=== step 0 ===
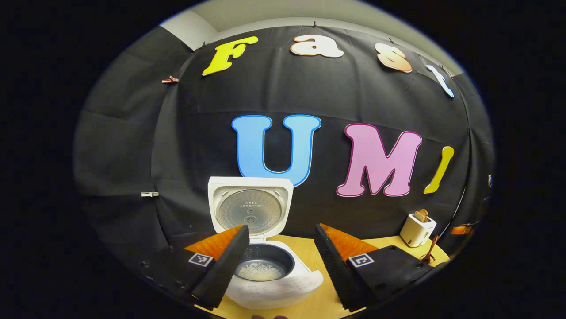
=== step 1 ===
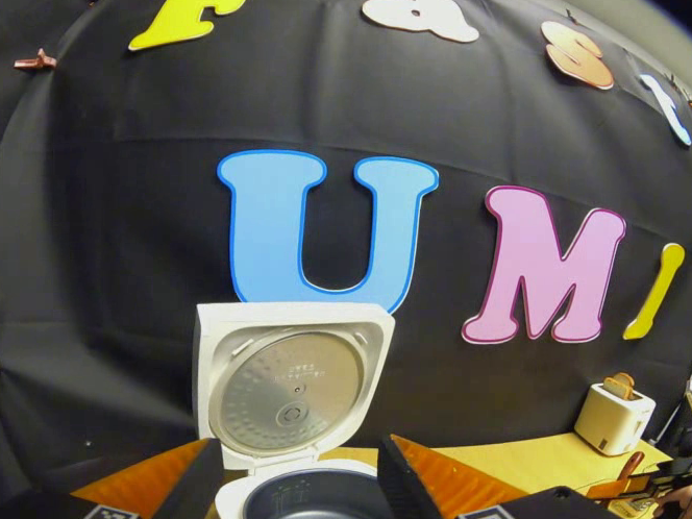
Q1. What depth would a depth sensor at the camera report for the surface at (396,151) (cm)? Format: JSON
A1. {"value_cm": 49.7}

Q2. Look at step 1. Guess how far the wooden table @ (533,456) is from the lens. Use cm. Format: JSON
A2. {"value_cm": 59.4}

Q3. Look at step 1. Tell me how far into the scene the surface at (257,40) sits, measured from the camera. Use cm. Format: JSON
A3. {"value_cm": 46.2}

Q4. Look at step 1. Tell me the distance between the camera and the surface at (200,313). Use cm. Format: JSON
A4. {"value_cm": 28.4}

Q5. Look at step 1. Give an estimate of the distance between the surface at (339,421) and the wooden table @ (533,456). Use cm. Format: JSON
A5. {"value_cm": 59.3}

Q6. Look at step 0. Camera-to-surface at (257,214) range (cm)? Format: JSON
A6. {"value_cm": 40.6}

